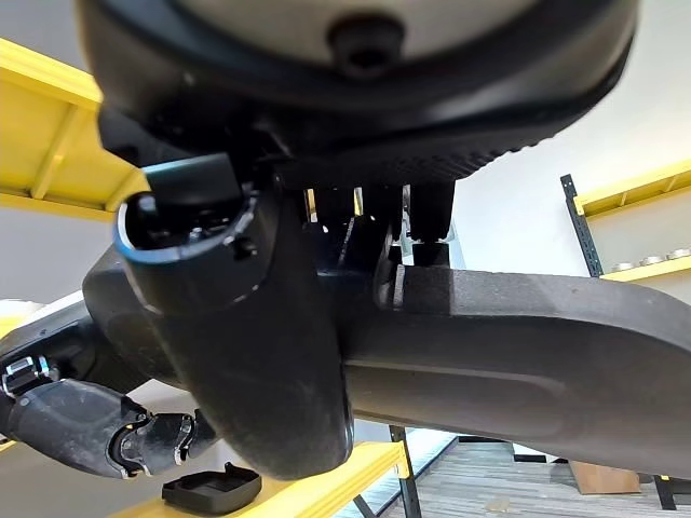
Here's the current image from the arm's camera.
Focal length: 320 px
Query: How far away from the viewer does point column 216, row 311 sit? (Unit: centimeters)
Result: 6.0 centimeters
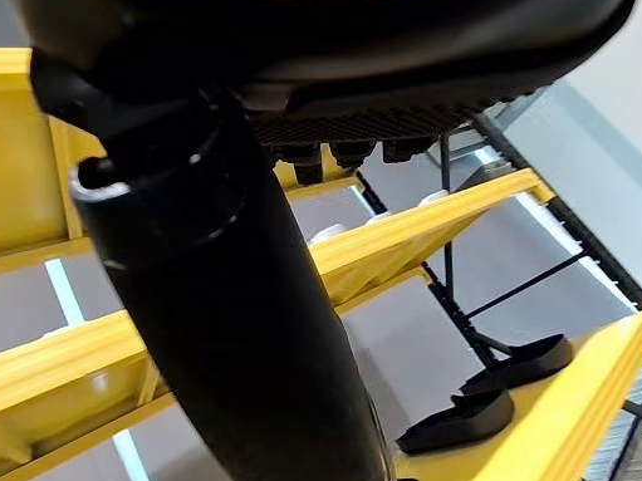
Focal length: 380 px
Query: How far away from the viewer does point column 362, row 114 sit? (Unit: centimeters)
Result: 6.8 centimeters
